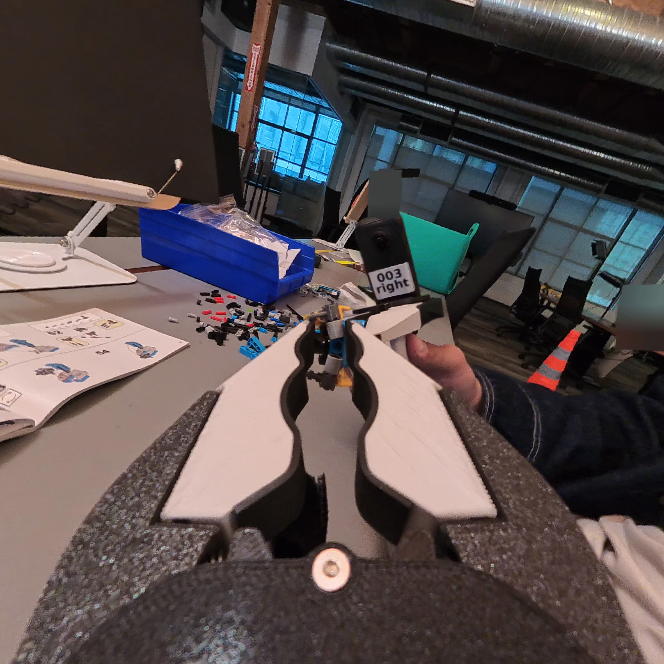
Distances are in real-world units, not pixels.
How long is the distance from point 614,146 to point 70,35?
224.54 inches

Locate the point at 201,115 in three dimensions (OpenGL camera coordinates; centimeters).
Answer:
(-21.0, 34.3, -56.3)

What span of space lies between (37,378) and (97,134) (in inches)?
12.58

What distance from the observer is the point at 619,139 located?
4039mm

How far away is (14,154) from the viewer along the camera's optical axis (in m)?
0.35

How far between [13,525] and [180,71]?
0.60 m

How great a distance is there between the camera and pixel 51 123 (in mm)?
377

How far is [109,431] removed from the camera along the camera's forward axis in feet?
0.81

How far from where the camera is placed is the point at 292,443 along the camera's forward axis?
0.249 ft

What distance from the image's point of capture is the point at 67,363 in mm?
288

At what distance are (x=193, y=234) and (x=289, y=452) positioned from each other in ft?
1.99

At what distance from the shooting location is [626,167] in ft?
14.77

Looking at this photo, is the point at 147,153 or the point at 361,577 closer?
the point at 361,577

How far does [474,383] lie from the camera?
1.000 feet

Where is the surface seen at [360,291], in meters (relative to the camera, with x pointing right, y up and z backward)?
(0.075, 0.099, -0.866)

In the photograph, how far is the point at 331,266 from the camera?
4.102 ft

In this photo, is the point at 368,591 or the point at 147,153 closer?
the point at 368,591

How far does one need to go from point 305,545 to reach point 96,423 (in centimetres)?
18.3

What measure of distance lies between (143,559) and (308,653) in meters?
0.03

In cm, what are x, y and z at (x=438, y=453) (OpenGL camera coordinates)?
(2.4, -2.8, -7.3)

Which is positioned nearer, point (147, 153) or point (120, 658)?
point (120, 658)
